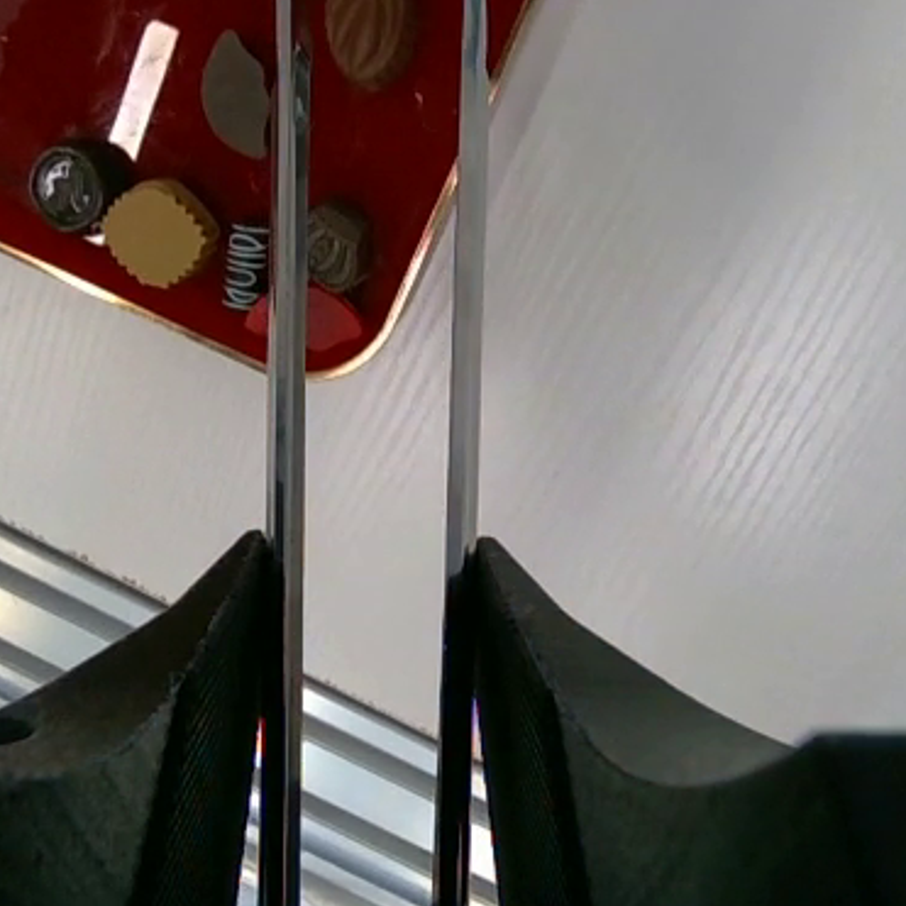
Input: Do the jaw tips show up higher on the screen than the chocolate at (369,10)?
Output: No.
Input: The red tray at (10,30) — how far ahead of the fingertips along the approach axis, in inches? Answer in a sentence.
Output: Counting only the direction the gripper points, the red tray at (10,30) is ahead of the jaw tips by 7.2 inches.
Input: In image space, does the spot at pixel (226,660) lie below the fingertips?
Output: Yes.
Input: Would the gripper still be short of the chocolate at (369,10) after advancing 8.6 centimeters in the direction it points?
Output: Yes
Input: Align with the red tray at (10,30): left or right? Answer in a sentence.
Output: Measured against the claw, the red tray at (10,30) lies left.
